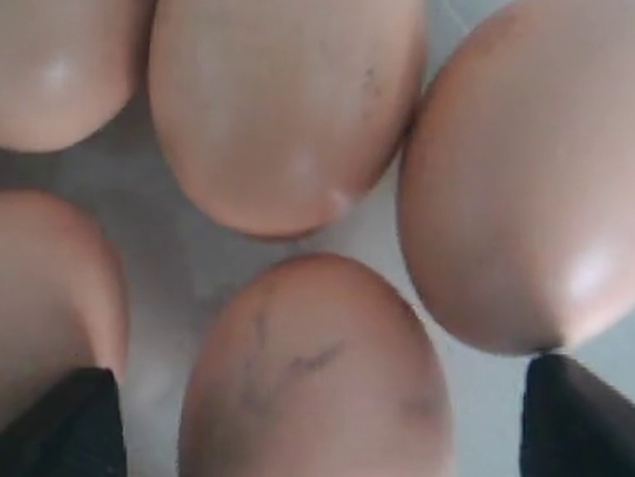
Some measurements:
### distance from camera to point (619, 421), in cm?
9.6

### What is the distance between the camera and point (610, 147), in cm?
11.0

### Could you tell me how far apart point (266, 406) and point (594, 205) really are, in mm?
51

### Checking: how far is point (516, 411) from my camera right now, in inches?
6.2

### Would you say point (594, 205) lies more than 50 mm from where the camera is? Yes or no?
yes

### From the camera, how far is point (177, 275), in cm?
16.0

